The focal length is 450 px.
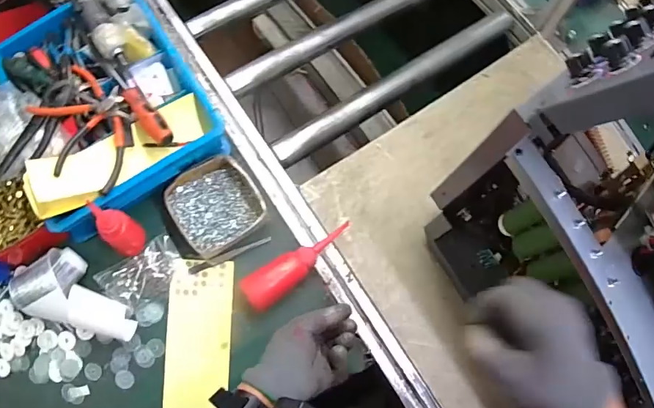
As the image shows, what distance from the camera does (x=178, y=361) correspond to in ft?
1.798

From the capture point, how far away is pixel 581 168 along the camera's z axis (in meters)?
0.500

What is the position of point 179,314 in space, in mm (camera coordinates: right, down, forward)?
(-193, 151, 569)

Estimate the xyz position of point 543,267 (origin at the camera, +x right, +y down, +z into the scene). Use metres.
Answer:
(0.250, 0.076, 0.473)

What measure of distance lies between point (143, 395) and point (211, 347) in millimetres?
116

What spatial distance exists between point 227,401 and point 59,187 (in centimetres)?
33.8

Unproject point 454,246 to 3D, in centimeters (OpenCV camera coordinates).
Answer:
(18.1, 6.2, 62.2)

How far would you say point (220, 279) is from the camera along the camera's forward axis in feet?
1.938

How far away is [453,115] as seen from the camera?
72.6 cm

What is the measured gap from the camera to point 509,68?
30.39 inches

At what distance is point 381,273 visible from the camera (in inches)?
24.96

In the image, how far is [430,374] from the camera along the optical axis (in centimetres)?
60.0

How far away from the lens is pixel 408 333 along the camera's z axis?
2.002 feet

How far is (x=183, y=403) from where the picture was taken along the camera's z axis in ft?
1.732
